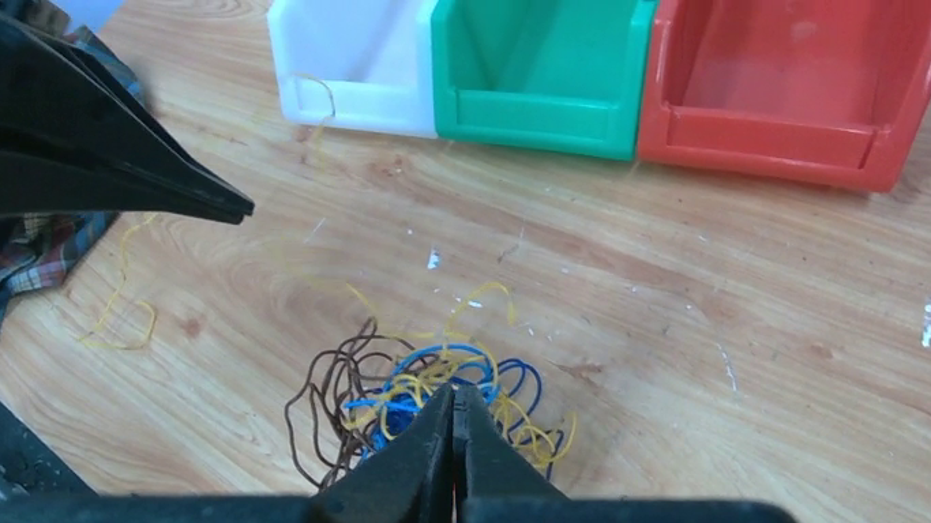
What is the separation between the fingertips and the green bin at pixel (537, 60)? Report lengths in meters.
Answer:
0.315 m.
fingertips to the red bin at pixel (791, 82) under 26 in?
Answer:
Yes.
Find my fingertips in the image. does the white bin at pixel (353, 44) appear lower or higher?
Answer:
Higher.
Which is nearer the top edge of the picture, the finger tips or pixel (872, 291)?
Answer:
Pixel (872, 291).
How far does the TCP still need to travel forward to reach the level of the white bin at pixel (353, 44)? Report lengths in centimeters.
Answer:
35.7 cm.
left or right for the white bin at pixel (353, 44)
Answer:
Left.
